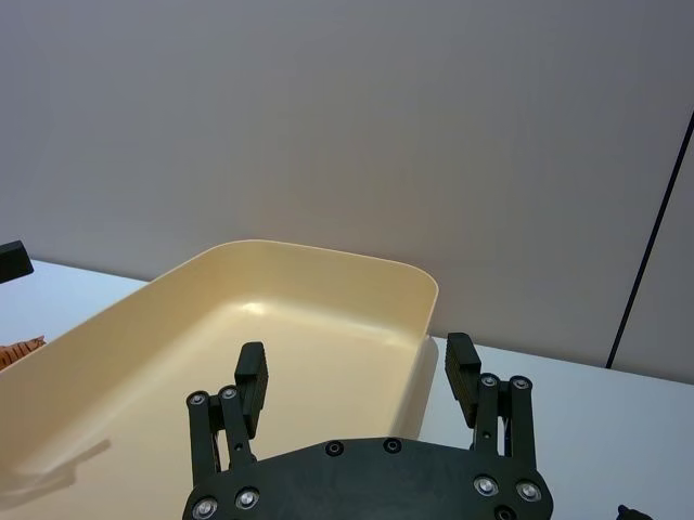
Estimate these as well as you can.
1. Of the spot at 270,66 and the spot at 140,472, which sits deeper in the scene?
The spot at 270,66
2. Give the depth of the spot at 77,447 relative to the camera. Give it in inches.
About 12.6 inches
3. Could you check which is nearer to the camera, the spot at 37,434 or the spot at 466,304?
The spot at 37,434
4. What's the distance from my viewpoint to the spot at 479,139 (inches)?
About 13.8 inches
